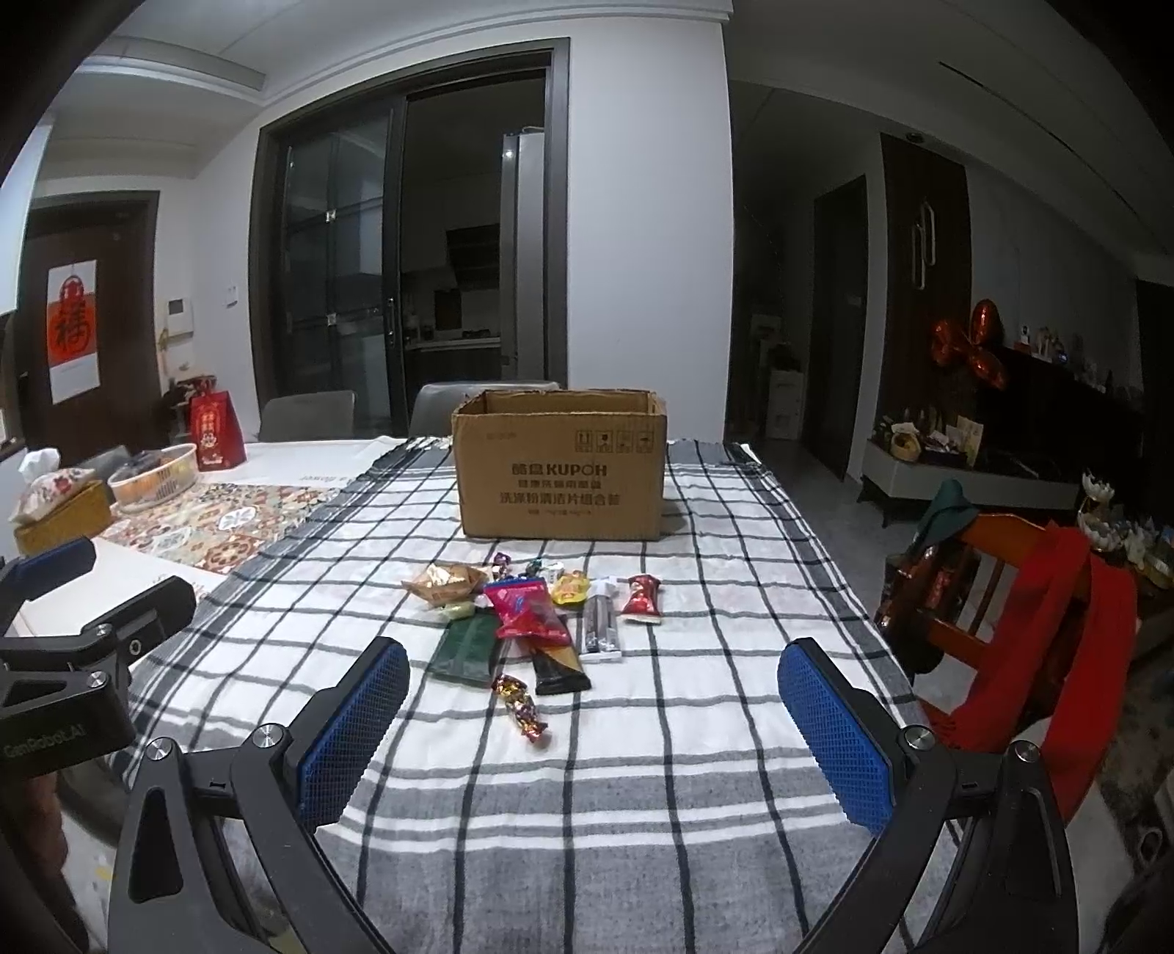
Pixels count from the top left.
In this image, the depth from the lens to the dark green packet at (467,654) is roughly 33.3 cm.
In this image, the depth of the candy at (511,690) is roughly 30.0 cm.
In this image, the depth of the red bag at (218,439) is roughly 78.2 cm.
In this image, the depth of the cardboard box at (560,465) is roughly 48.3 cm.
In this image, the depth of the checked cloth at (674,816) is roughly 21.5 cm.
